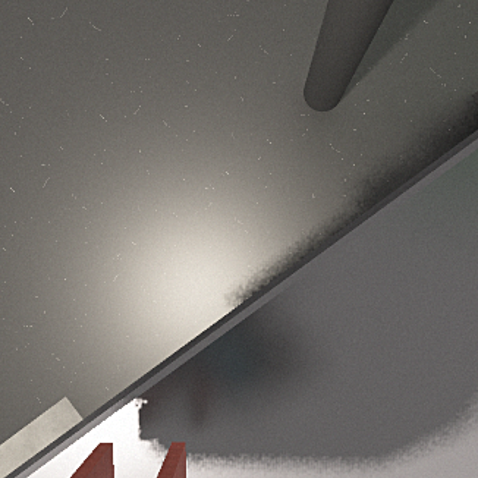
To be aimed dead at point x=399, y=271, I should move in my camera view up.
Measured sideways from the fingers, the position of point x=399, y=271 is 0.07 m right.
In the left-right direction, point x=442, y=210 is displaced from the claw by 0.08 m right.
